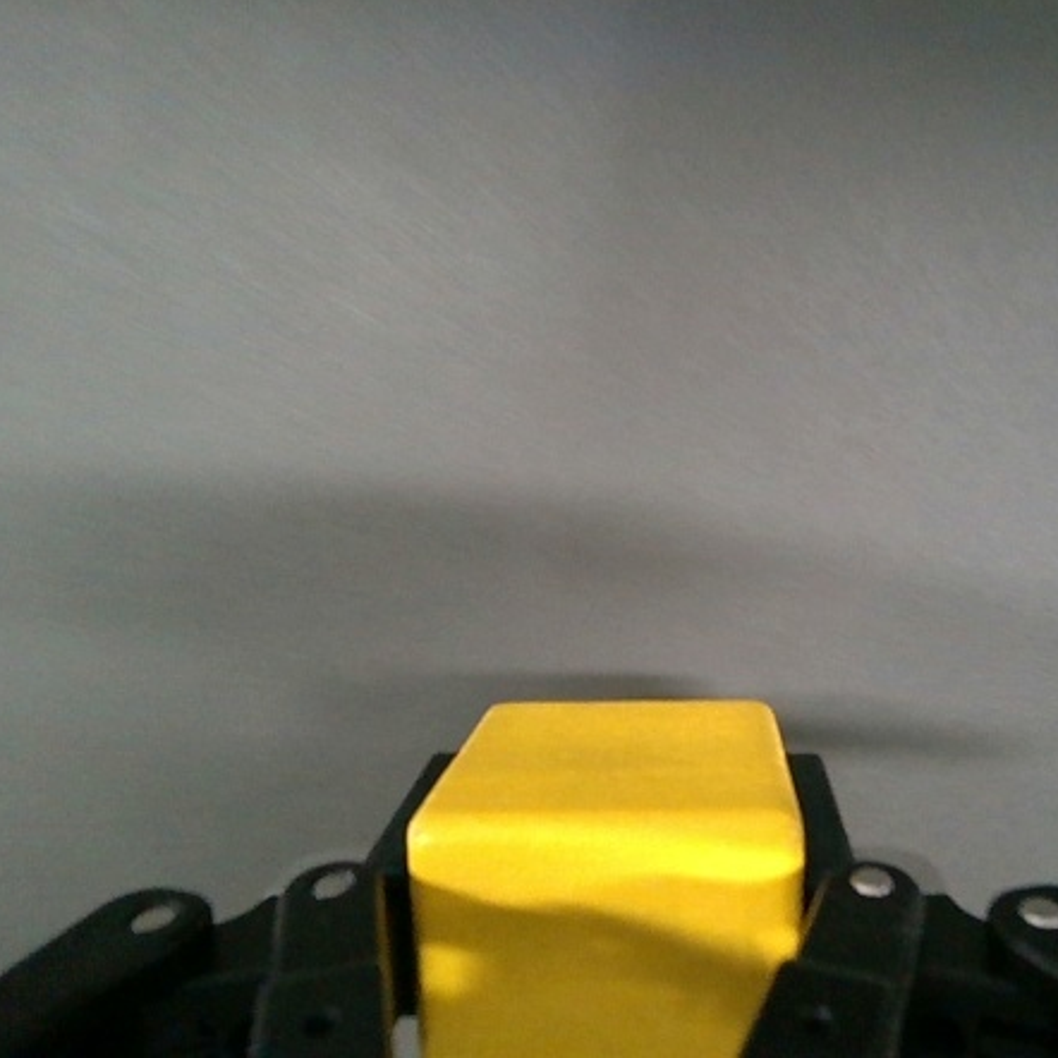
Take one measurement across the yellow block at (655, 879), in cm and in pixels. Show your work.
Real size ~ 4.9 cm
Endpoints: (412, 879), (800, 879)
Size in pixels = 800 - 412 = 388 px
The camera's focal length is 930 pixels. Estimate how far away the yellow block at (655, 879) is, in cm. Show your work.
Distance from the camera = focal length * real size / size in pixels = 930 * 4.9 / 388 = 11.7 cm
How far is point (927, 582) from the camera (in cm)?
19.9
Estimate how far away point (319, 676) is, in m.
0.20
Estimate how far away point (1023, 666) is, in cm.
20.1
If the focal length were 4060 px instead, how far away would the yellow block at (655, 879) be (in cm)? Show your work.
Distance from the camera = focal length * real size / size in pixels = 4060 * 4.9 / 388 = 51.3 cm
